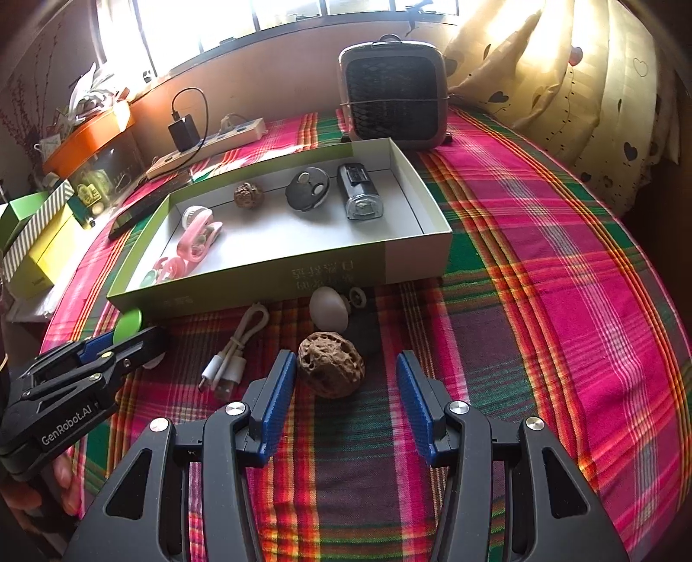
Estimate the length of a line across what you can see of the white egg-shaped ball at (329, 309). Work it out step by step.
Actual size ≈ 2.0 cm
Edges: (309, 309), (347, 309)
Apparent size = 347 - 309 = 38 px
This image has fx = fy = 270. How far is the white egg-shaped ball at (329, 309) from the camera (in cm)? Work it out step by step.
Depth = focal length × actual size / apparent size = 270 × 2.0 / 38 = 14.2 cm
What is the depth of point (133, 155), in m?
0.452
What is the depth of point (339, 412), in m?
0.118
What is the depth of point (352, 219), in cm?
20.0
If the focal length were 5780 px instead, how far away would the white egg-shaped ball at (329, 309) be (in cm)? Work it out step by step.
Depth = focal length × actual size / apparent size = 5780 × 2.0 / 38 = 304.2 cm
